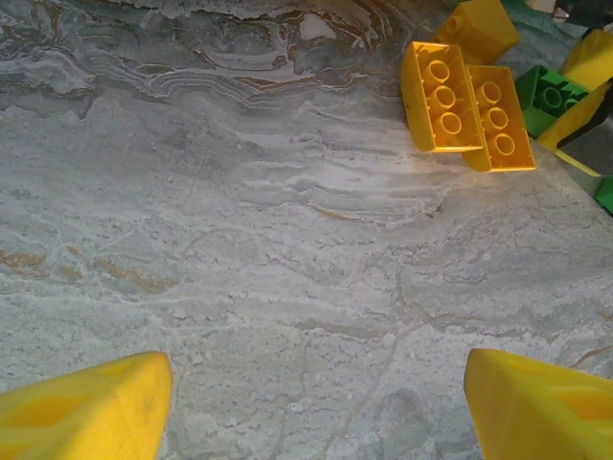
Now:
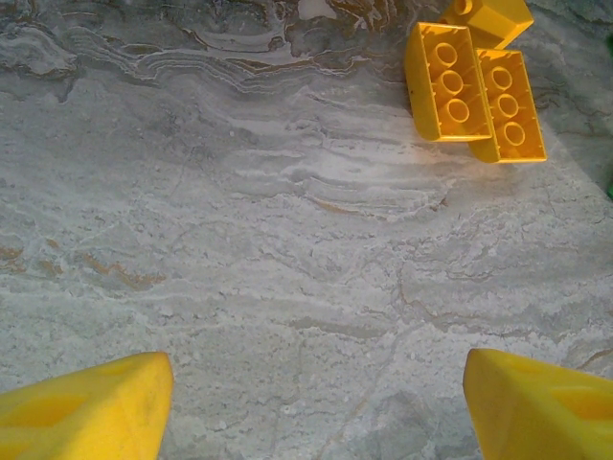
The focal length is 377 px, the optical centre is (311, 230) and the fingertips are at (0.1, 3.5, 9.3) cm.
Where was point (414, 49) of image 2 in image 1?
[409, 66]
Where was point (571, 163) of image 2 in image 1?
[560, 171]
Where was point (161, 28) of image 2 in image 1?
[173, 49]
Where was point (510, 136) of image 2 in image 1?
[500, 147]
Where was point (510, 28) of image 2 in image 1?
[498, 45]
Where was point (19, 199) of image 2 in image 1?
[43, 209]
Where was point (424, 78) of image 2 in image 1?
[419, 93]
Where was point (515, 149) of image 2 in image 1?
[506, 159]
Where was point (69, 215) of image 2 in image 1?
[88, 223]
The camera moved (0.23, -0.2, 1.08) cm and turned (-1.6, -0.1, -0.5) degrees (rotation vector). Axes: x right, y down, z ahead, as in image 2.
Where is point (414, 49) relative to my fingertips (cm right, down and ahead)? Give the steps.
In image 1: (409, 66)
Lens distortion: small
With the camera's turn undone = (409, 66) rotated by (1.6, 0.1, 0.5) degrees = (412, 54)
Disparity in y = 54 − 49 = 5 px, too small to triangulate
Estimated depth ≈ 19.7 cm
Right of the camera = (x − centre x) × depth / focal length = (414 − 311) × 19.7 / 377 = 5.4 cm
Down from the camera = (y − centre y) × depth / focal length = (49 − 230) × 19.7 / 377 = -9.5 cm
Offset = (right, down, depth) − fingertips = (5.4, -9.5, 19.7) − (0.1, 3.5, 9.3) = (5.3, -13.0, 10.4) cm
Is that point where the fingertips would close? no
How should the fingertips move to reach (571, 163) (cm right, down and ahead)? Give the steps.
In image 1: (560, 171)
Lens distortion: small
With the camera's turn undone = (560, 171) rotated by (1.6, 0.1, 0.5) degrees = (563, 162)
Disparity in x = 563 − 571 = -8 px, too small to triangulate
Estimated depth ≈ 23.2 cm
Right of the camera ≈ 16.2 cm
Down from the camera ≈ -4.2 cm
Offset = (right, down, depth) − fingertips = (16.2, -4.2, 23.2) − (0.1, 3.5, 9.3) = (16.1, -7.7, 13.9) cm
Is that point where the fingertips would close? no
